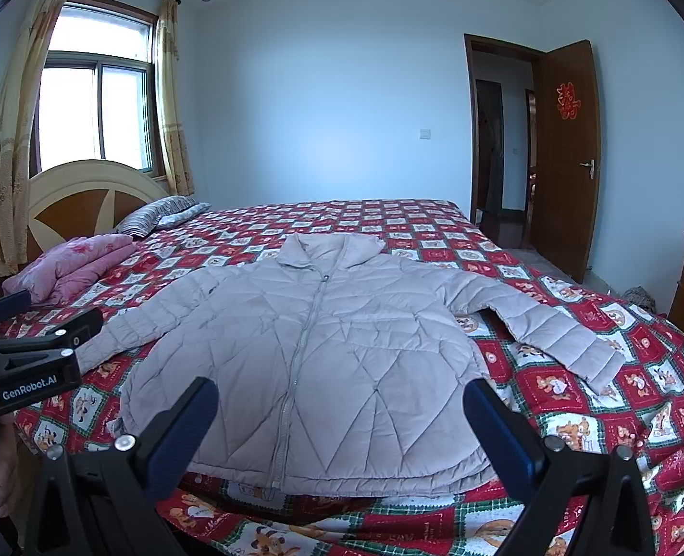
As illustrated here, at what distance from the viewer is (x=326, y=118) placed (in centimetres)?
224.7

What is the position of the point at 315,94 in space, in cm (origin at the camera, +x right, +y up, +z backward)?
(-21.8, 157.9, -216.0)

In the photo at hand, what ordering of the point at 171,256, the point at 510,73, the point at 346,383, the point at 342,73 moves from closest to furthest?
the point at 346,383, the point at 171,256, the point at 342,73, the point at 510,73

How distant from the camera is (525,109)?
10.398 ft

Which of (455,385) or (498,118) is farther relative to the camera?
(498,118)

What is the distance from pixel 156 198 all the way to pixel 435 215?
1822 millimetres

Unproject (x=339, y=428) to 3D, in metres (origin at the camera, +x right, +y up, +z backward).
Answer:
(-0.002, -0.160, -0.284)

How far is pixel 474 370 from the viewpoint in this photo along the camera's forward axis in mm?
323

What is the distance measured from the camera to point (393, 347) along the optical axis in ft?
1.236

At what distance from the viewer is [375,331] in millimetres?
410

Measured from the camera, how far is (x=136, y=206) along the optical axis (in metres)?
1.549

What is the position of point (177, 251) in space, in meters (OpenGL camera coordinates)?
(-0.598, 0.103, -0.953)

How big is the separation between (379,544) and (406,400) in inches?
6.27

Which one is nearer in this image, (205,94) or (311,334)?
(311,334)

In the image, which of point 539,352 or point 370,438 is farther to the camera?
point 539,352

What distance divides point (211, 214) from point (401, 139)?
64.34 inches

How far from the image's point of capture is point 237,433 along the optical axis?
0.924 feet

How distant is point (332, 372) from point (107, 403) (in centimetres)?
37.2

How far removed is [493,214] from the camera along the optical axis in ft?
12.561

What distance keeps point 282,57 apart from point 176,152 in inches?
48.81

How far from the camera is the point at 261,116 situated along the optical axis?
2256 millimetres

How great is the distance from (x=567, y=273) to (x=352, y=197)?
1.980 m

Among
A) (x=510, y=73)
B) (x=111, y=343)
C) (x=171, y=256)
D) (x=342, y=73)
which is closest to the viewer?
(x=111, y=343)
